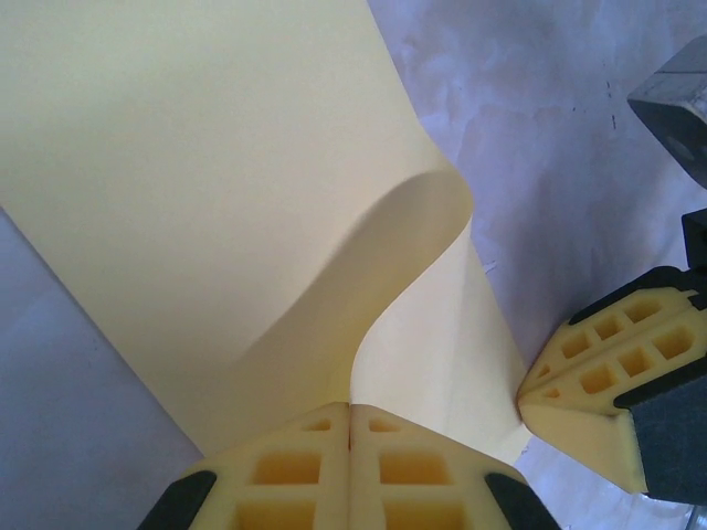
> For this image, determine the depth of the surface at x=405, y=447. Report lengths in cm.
7.2 cm.
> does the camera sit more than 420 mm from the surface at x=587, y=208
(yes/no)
No.
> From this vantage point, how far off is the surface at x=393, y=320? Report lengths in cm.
12.2 cm.
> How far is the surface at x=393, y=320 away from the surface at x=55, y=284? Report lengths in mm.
80 mm.
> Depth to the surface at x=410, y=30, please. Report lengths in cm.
12.5 cm.
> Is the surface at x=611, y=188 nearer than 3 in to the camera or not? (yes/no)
No.
